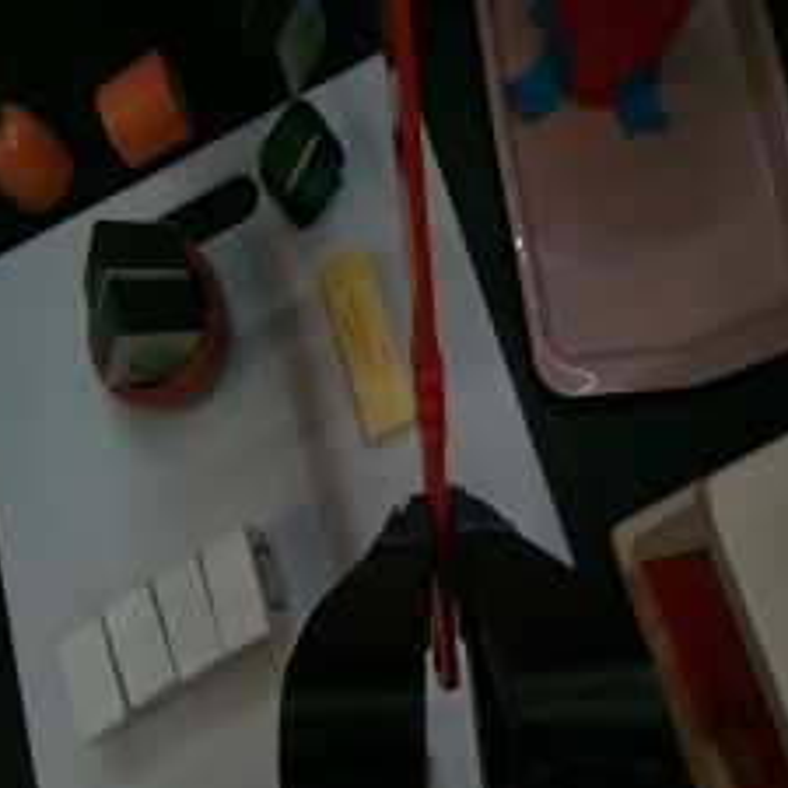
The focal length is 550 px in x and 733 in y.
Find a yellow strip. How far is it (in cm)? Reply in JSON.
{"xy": [383, 394], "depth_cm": 27.1}
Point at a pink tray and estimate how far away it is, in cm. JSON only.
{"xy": [691, 253], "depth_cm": 27.9}
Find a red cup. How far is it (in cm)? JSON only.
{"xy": [611, 43], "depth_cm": 25.6}
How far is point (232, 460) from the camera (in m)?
0.283
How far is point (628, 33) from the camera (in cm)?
24.9
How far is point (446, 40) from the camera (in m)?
0.318
